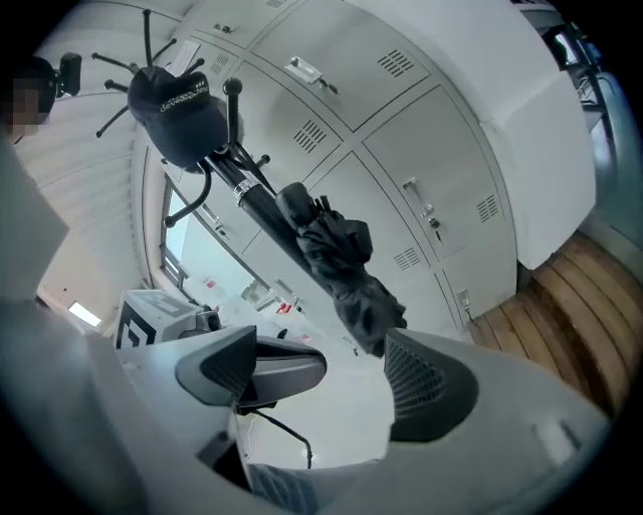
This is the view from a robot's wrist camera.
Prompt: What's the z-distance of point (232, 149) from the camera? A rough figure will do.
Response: 0.17 metres

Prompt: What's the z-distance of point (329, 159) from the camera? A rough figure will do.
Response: 0.35 metres

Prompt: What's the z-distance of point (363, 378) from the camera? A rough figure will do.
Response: 0.75 metres

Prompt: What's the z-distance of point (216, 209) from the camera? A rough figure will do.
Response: 0.51 metres

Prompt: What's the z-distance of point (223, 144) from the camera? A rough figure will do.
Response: 0.18 metres

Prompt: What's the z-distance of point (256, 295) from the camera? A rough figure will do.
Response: 2.05 metres

